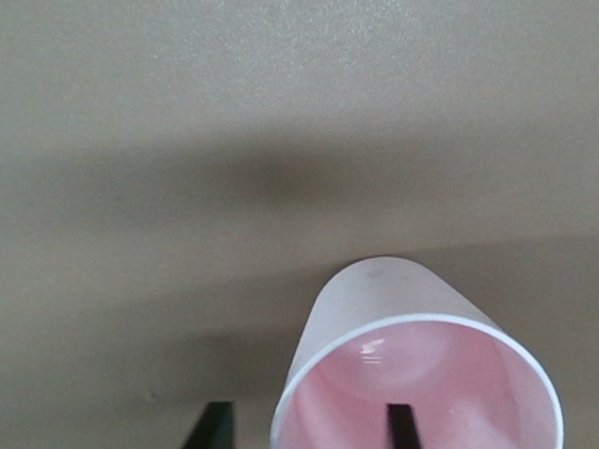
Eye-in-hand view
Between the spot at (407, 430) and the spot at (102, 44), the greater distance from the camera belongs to the spot at (102, 44).
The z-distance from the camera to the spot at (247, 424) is 22.9 cm.
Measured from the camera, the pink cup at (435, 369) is 21.4 cm away.
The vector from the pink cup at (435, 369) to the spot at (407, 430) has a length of 7.8 cm.
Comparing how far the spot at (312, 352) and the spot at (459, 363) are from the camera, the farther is the spot at (459, 363).
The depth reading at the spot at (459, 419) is 18.8 cm.
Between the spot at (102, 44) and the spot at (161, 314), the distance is 9.8 cm.
